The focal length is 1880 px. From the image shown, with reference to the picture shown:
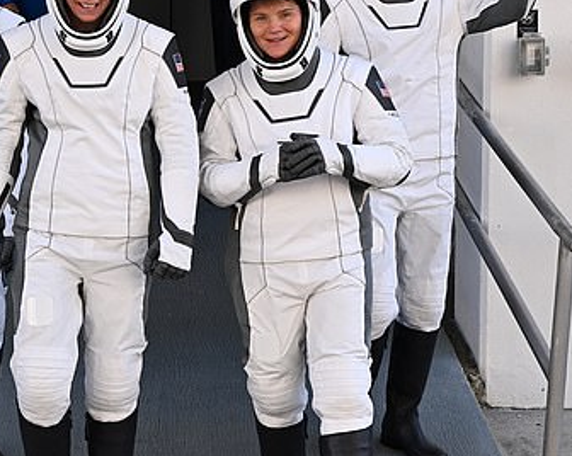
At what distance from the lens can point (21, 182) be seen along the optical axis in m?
5.15

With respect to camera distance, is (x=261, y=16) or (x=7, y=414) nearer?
(x=261, y=16)

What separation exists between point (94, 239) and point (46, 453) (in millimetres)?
616

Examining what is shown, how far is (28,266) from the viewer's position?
5062 millimetres

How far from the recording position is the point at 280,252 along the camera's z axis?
5075mm

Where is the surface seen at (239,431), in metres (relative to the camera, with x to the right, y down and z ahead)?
(-0.15, 0.66, 6.13)

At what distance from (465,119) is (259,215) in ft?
6.61

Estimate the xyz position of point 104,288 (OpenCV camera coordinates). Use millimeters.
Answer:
(-494, 165, 5105)

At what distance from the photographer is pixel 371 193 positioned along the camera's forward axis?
5647 mm

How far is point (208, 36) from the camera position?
10.1 m

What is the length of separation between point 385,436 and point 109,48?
68.5 inches

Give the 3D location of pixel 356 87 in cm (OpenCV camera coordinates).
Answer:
(19, -39, 515)

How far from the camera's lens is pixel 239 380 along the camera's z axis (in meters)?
6.45

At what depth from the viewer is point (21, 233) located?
5141 mm

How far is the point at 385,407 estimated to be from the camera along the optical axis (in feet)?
20.5

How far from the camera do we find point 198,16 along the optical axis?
10139mm

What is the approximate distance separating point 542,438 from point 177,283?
1530 millimetres

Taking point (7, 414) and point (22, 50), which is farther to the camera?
point (7, 414)

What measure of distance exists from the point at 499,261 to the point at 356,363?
3.62ft

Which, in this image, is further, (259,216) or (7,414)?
(7,414)

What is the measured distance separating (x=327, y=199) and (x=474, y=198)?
1.73m
